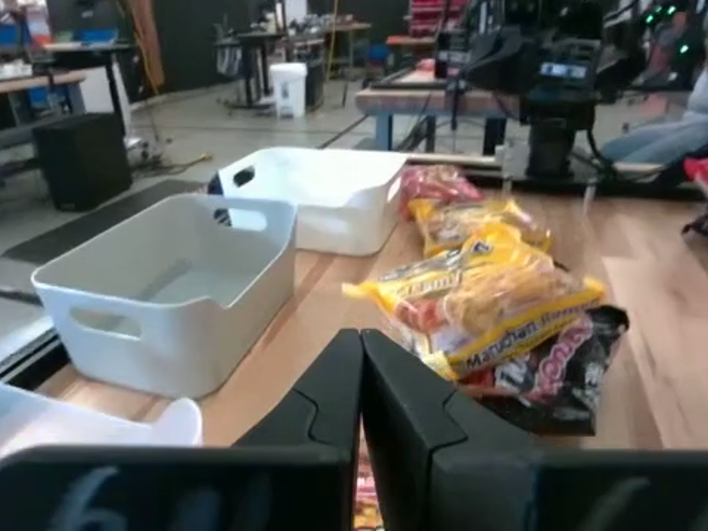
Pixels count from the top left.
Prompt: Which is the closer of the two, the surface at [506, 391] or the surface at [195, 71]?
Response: surface at [506, 391]

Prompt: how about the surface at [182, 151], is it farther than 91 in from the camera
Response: yes

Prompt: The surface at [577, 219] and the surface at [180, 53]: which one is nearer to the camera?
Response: surface at [577, 219]

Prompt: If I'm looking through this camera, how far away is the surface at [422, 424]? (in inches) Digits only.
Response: 2.6

